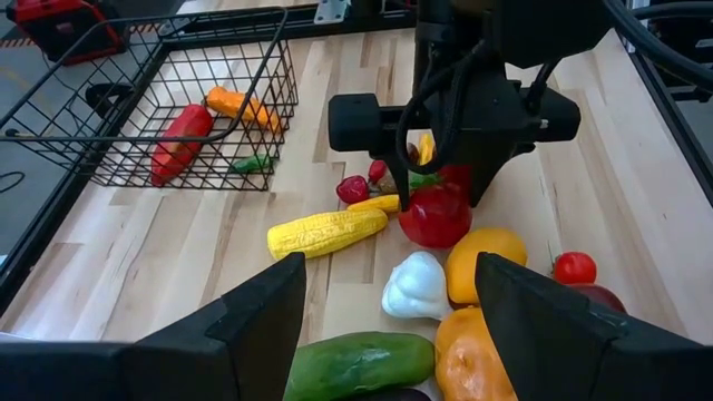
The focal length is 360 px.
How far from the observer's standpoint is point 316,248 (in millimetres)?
348

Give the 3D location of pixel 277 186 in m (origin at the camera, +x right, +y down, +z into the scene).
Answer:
(-0.098, -0.021, 0.433)

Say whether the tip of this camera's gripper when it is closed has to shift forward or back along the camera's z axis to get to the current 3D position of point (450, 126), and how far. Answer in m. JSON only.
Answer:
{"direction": "forward", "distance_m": 0.102}

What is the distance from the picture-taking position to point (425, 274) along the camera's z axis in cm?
28.8

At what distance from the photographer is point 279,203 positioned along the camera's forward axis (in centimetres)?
41.8

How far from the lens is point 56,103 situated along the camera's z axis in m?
2.174

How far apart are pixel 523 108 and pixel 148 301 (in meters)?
0.387

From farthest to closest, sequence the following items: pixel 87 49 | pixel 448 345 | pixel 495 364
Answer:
pixel 87 49, pixel 448 345, pixel 495 364

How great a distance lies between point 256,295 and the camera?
76 millimetres

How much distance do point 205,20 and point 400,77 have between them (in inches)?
15.98

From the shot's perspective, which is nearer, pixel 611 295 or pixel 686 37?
pixel 611 295

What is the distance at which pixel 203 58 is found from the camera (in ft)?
2.036

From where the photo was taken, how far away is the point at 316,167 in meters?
0.440

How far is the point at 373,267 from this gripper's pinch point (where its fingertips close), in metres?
0.250

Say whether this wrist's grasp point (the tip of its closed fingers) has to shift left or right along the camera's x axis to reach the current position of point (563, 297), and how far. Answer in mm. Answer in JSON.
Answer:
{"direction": "right", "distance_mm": 32}

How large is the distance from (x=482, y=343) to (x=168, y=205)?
1.267ft

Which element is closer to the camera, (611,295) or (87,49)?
(611,295)

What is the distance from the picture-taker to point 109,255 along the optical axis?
1.351 ft

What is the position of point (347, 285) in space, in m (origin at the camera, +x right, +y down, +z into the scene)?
(-0.012, 0.079, 0.349)

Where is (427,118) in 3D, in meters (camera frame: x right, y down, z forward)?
(0.048, -0.061, 0.258)

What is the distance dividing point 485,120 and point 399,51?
385 mm

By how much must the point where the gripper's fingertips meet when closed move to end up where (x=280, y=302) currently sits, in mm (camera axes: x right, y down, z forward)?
(-28, 3, -28)

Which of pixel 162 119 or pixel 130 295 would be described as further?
pixel 162 119

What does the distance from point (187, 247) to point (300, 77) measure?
0.983 feet

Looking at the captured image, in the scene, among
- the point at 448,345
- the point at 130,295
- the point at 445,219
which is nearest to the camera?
the point at 448,345

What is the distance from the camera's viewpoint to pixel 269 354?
2.99 inches

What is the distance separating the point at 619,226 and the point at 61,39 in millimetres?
3050
